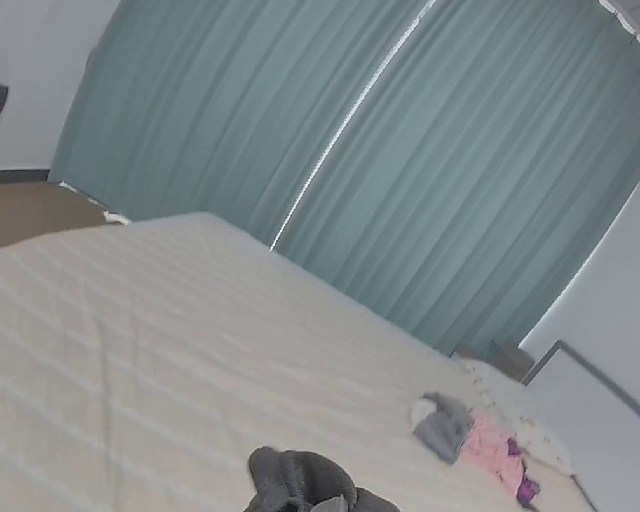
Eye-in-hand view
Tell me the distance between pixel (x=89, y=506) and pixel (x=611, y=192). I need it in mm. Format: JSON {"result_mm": 2623}
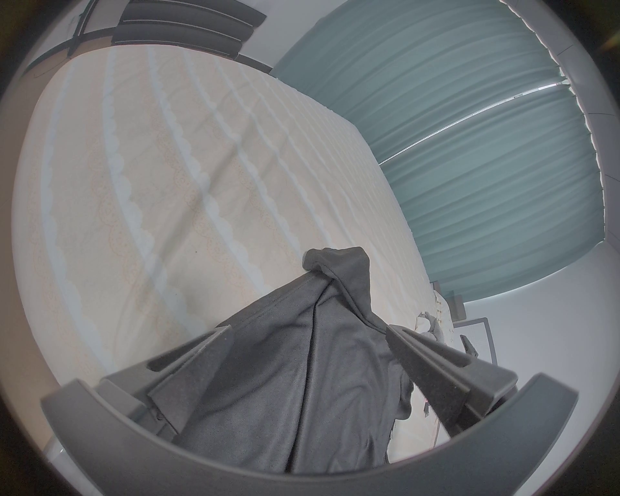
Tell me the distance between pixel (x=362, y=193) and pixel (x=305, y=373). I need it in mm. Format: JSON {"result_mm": 491}
